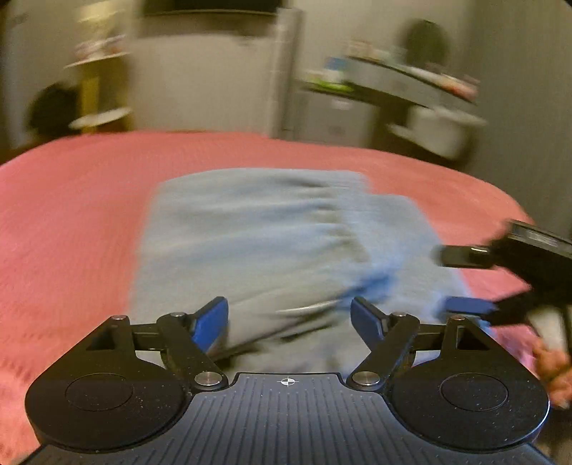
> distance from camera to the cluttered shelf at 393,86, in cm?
146.5 cm
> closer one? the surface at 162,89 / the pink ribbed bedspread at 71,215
the pink ribbed bedspread at 71,215
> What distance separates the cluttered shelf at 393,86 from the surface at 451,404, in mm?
1874 mm
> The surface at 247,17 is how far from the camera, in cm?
148.5 cm
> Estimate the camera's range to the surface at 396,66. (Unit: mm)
1560 mm
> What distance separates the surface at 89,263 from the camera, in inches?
9.7 in
